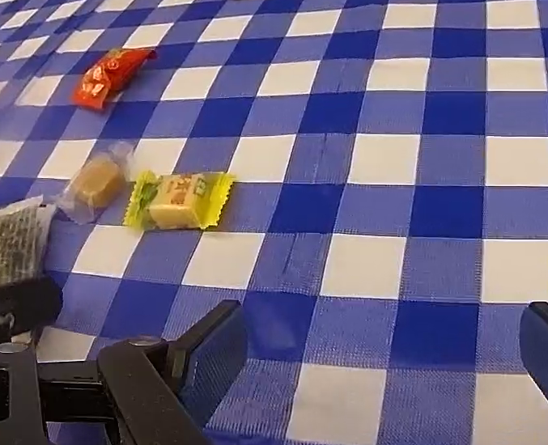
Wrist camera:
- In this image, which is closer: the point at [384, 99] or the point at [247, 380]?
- The point at [247, 380] is closest.
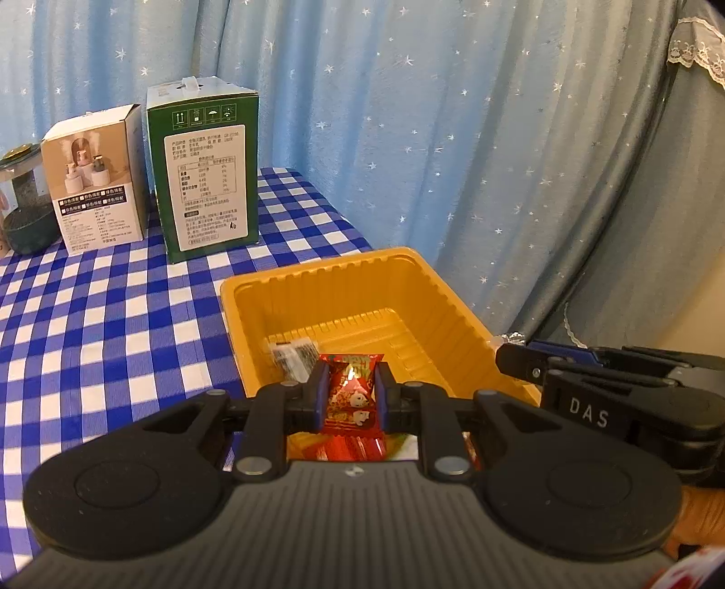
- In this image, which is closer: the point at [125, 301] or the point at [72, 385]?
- The point at [72, 385] is closest.
